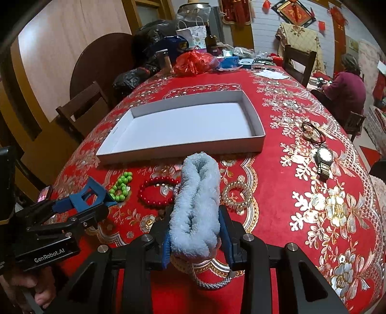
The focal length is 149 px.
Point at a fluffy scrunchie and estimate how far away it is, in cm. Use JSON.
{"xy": [197, 205], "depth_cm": 9.9}
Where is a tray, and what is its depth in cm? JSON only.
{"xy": [183, 150], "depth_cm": 24.4}
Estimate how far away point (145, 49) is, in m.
0.690
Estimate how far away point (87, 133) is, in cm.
74.0
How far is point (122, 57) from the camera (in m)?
0.965
